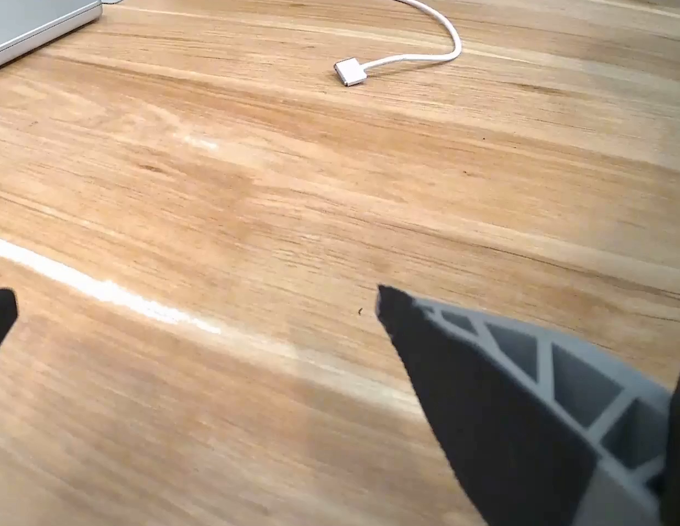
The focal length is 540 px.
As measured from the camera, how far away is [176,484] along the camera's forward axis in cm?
14.4

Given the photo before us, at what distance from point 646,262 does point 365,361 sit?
12.5 cm

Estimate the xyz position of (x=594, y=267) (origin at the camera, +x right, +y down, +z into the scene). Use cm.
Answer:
(9.8, 0.3, 22.1)

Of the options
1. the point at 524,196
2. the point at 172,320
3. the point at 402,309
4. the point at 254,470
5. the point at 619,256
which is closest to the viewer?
the point at 402,309

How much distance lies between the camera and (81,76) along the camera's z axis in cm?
30.1

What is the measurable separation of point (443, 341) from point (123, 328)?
11.9 centimetres

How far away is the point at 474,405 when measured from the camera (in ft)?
0.29

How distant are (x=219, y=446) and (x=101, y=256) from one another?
0.09 m

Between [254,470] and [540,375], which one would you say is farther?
[254,470]

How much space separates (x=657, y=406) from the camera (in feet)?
0.24

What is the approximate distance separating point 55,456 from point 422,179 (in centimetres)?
18.5

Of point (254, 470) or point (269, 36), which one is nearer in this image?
point (254, 470)

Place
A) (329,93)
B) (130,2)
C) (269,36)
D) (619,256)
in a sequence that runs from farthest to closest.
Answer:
(130,2)
(269,36)
(329,93)
(619,256)

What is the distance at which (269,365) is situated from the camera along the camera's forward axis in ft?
0.57

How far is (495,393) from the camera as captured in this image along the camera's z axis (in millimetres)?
85

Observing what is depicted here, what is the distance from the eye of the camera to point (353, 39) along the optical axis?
36.3 cm

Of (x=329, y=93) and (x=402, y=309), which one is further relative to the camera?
(x=329, y=93)

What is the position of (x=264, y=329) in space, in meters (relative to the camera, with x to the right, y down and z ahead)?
(-0.024, 0.023, 0.184)

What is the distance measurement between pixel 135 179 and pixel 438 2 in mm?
318

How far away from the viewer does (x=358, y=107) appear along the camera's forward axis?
29.5cm

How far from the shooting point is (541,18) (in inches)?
16.42

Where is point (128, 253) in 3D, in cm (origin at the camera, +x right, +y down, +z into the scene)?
(-7.9, -0.1, 19.9)

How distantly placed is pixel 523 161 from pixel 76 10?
0.32 m
